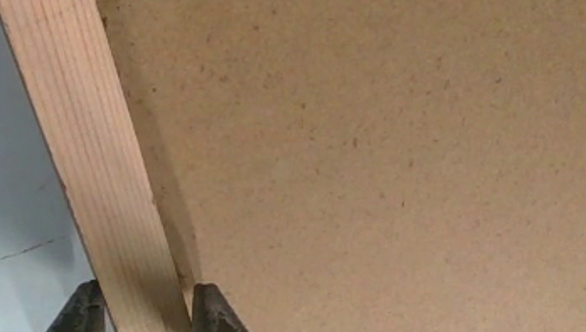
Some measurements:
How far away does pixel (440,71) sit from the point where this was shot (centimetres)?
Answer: The depth is 16.0cm.
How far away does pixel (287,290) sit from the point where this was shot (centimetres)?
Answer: The depth is 16.6cm.
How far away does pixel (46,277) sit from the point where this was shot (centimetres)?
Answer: The depth is 14.7cm.
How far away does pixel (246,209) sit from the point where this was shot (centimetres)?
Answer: The depth is 15.3cm.
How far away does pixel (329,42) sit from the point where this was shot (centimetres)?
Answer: The depth is 14.6cm.
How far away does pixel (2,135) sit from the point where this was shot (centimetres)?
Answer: The depth is 13.1cm.
